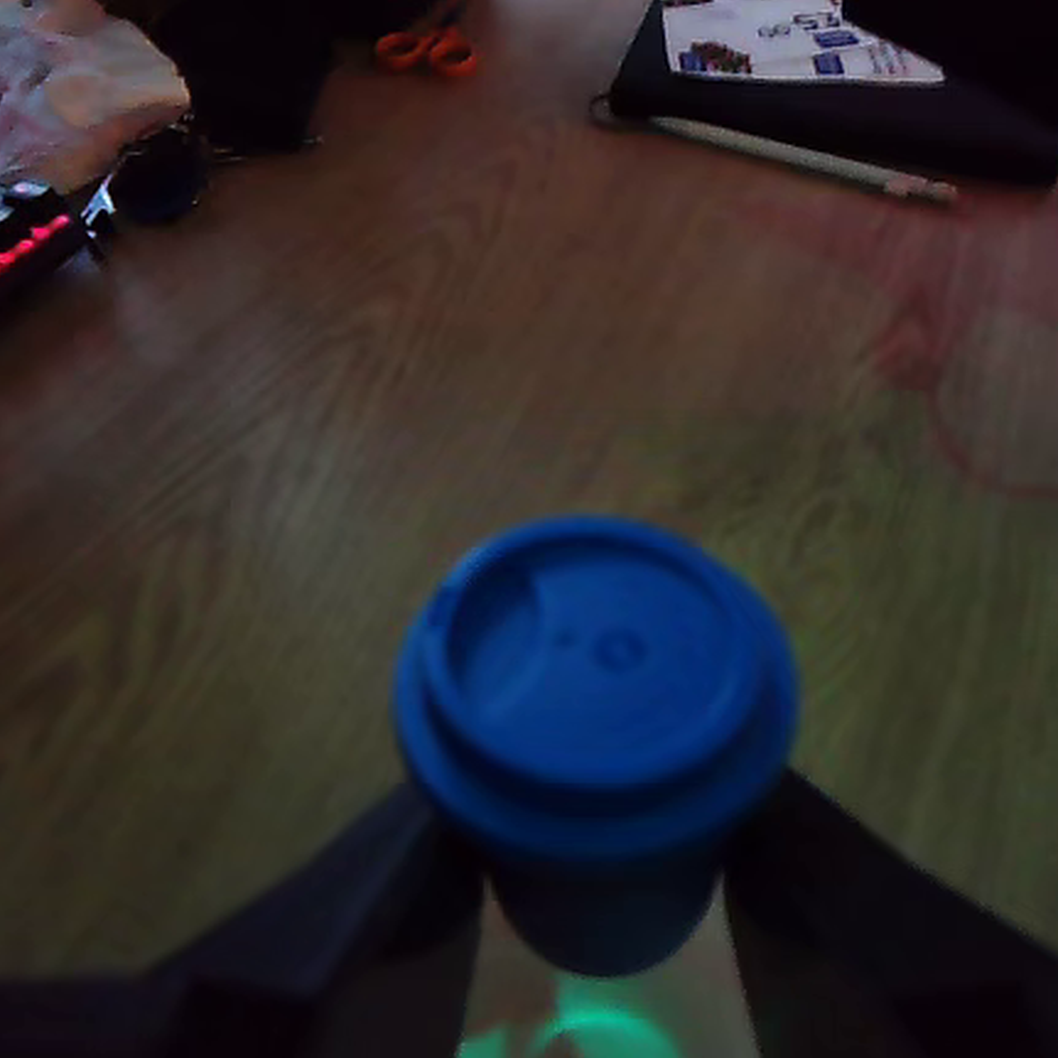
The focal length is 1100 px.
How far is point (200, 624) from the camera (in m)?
0.33
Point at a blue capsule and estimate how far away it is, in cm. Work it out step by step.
Position in the image: (595, 718)
Edge pixels: (496, 881), (682, 540)
Size in pixels = √((682 - 496)² + (881 - 540)²) = 388 px
True size ≈ 3.5 cm
Depth = focal length · true size / size in pixels = 1100 · 3.5 / 388 = 9.9 cm
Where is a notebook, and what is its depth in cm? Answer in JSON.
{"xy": [816, 55], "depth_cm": 55.1}
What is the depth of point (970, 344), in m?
0.43
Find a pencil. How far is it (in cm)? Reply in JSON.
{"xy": [806, 158], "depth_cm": 51.2}
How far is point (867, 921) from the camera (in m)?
0.08
